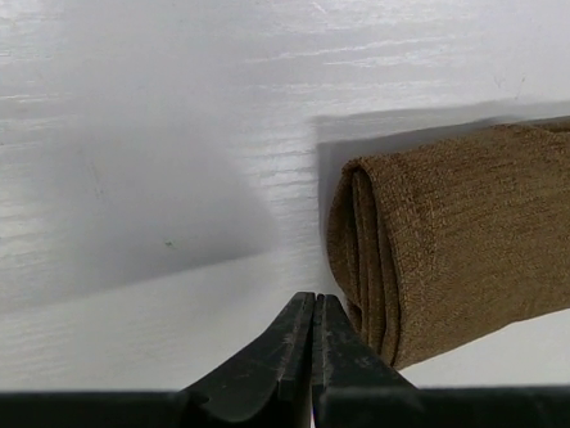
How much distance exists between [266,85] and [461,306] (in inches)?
3.82

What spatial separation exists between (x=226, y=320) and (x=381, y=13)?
0.359ft

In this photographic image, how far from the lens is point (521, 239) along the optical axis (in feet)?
0.54

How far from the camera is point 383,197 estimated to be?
0.467 feet

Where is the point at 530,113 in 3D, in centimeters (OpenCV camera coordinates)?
(8.8, -3.6, 17.5)

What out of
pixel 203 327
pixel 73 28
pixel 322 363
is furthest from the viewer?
pixel 203 327

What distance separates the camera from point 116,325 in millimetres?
163

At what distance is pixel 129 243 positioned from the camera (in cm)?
15.3

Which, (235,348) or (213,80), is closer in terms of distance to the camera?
(213,80)

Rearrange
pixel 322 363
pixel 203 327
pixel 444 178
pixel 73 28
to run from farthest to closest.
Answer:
pixel 203 327 > pixel 444 178 > pixel 73 28 > pixel 322 363

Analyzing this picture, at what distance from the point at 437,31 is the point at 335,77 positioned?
3.5 cm

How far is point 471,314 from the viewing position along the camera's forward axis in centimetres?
17.1

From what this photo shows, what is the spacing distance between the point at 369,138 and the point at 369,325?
62 millimetres

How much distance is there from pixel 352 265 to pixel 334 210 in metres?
0.02

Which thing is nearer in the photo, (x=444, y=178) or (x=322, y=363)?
(x=322, y=363)

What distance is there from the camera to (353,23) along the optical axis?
0.473 feet

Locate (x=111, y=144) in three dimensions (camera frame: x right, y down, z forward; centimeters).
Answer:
(-4.6, -1.8, 14.0)

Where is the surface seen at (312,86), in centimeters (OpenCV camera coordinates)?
(0.8, -3.7, 14.9)

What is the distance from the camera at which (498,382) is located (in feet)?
0.78

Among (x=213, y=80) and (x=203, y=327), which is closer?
(x=213, y=80)

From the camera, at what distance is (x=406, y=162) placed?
0.15 m

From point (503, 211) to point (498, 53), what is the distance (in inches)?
2.05

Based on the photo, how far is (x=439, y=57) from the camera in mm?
156
